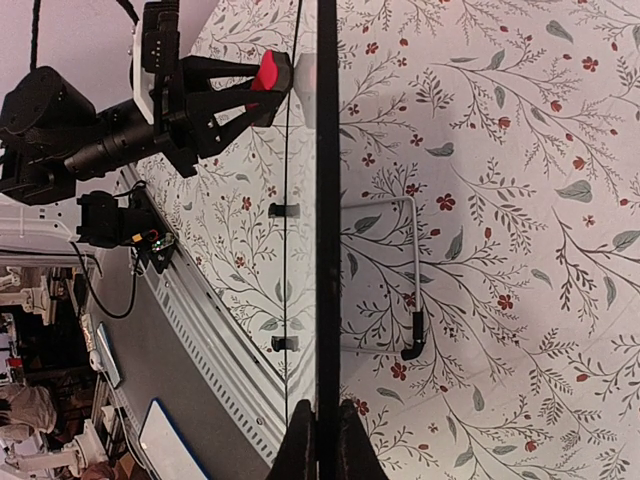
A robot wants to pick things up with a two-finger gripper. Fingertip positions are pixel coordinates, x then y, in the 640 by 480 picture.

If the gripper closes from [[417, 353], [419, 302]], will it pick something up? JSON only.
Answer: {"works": false, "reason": "slips"}

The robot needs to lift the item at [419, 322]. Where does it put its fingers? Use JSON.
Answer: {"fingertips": [[401, 332], [436, 332]]}

